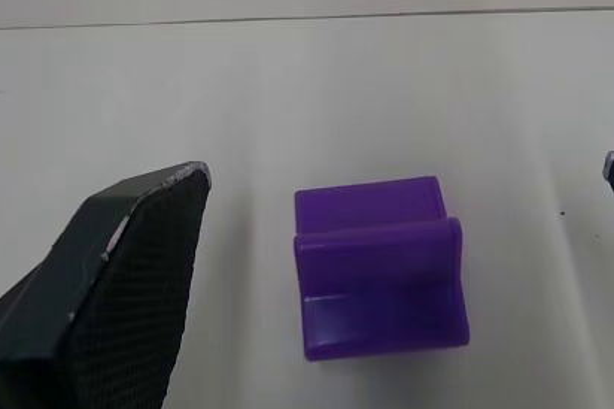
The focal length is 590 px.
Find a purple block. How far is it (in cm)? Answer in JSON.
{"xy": [376, 245], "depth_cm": 11.0}
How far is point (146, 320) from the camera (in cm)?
7.3
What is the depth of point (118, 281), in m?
0.066
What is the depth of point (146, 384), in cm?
7.4
